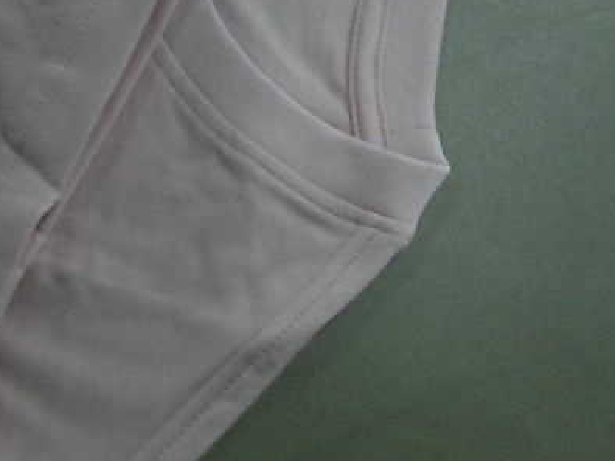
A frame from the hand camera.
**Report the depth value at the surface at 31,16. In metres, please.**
0.184 metres

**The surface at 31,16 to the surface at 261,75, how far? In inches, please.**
2.3 inches

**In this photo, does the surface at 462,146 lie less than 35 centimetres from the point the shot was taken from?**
Yep

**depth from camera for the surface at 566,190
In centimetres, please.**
19.7 centimetres

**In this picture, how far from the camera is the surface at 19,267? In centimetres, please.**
17.2 centimetres

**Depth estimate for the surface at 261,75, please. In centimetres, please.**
19.0 centimetres

